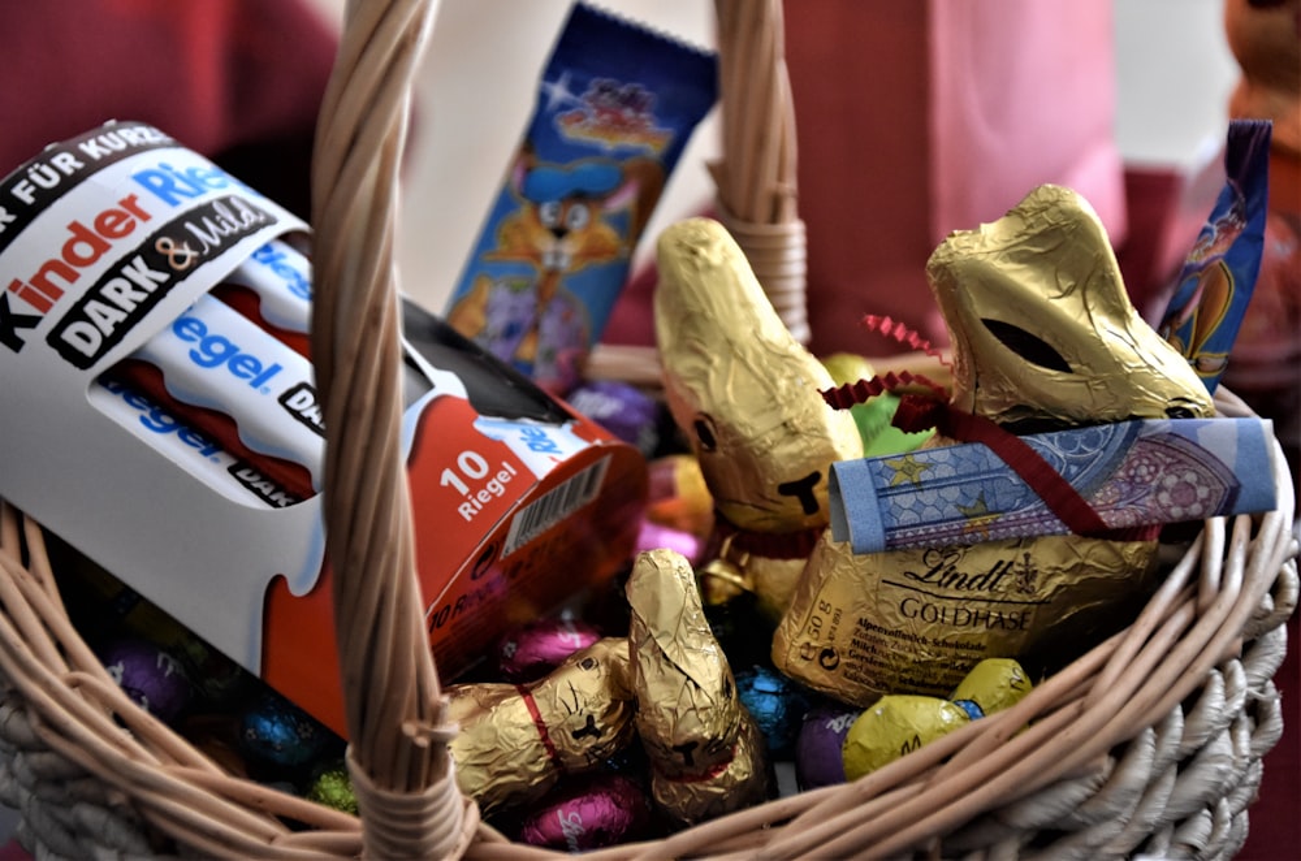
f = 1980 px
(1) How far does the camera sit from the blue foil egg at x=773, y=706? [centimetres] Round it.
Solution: About 35 cm from the camera.
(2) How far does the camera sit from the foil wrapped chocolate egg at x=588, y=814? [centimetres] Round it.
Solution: About 33 cm from the camera.
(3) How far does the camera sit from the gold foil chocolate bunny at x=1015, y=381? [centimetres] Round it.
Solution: About 33 cm from the camera.
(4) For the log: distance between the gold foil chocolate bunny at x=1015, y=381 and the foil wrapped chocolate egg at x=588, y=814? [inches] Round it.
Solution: Estimated: 4 in.
